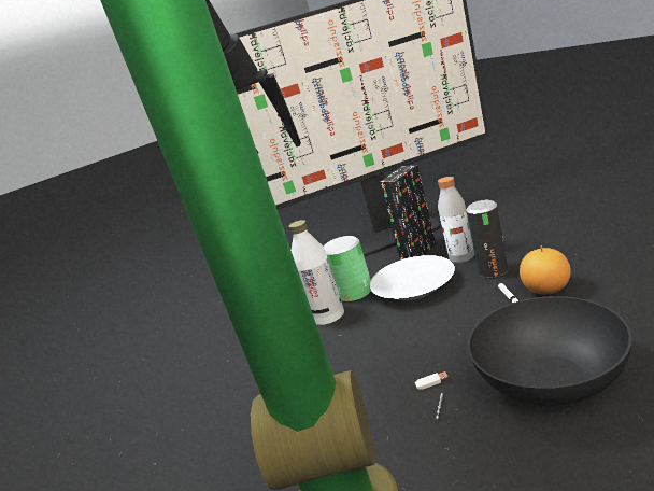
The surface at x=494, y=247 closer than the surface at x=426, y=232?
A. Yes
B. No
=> A. Yes
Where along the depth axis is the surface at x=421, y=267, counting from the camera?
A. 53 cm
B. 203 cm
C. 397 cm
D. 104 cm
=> D. 104 cm
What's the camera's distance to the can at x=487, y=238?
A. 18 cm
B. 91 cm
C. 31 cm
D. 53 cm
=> B. 91 cm
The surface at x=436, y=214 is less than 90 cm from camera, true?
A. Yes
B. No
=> B. No
